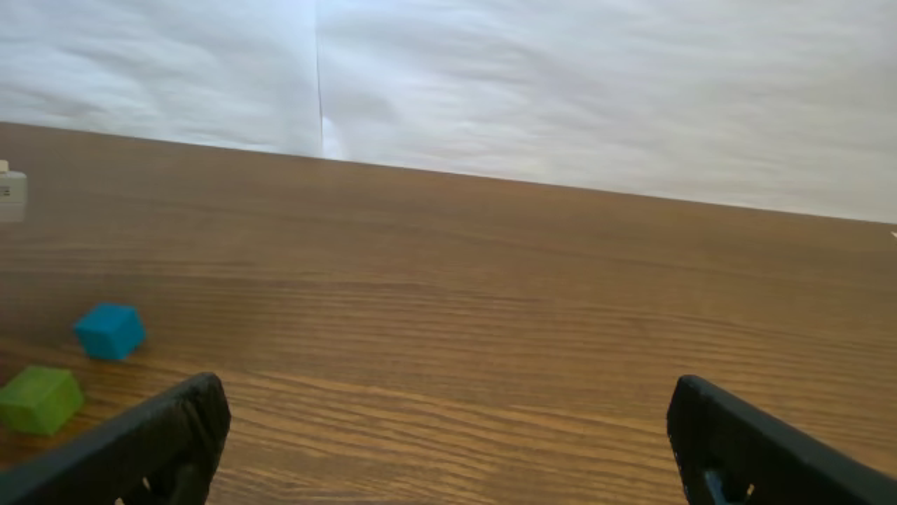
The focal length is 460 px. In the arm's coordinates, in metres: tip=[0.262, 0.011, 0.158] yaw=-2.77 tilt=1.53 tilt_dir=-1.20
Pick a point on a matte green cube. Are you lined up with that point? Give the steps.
Matte green cube: pixel (42, 399)
Where the gripper would land, going straight down: below the image
Offset right in the image: about -0.219 m
Offset up in the image: about 0.106 m
Image right, in the arm's axes = (cos(yaw), sin(yaw)) = (cos(-2.77), sin(-2.77)) = (-0.932, -0.363)
Image up, in the arm's axes = (-sin(yaw), cos(yaw)) = (0.363, -0.932)
Move = offset right * image right + offset up * image up = -0.219 * (-0.932, -0.363) + 0.106 * (0.363, -0.932) = (0.243, -0.019) m
New position = tip + move = (0.262, 0.011) + (0.243, -0.019) = (0.505, -0.008) m
Length of the move = sqrt(0.243^2 + (-0.019)^2) = 0.244 m
Lined up (within 0.02 m)? 0.244 >= 0.02, so no
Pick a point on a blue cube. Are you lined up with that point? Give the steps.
Blue cube: pixel (110, 331)
Where the gripper would land, going straight down: below the image
Offset right in the image: about -0.219 m
Offset up in the image: about 0.164 m
Image right, in the arm's axes = (cos(yaw), sin(yaw)) = (cos(-2.77), sin(-2.77)) = (-0.932, -0.363)
Image up, in the arm's axes = (-sin(yaw), cos(yaw)) = (0.363, -0.932)
Move = offset right * image right + offset up * image up = -0.219 * (-0.932, -0.363) + 0.164 * (0.363, -0.932) = (0.264, -0.073) m
New position = tip + move = (0.262, 0.011) + (0.264, -0.073) = (0.526, -0.062) m
Length of the move = sqrt(0.264^2 + (-0.073)^2) = 0.274 m
Lined up (within 0.02 m)? 0.274 >= 0.02, so no
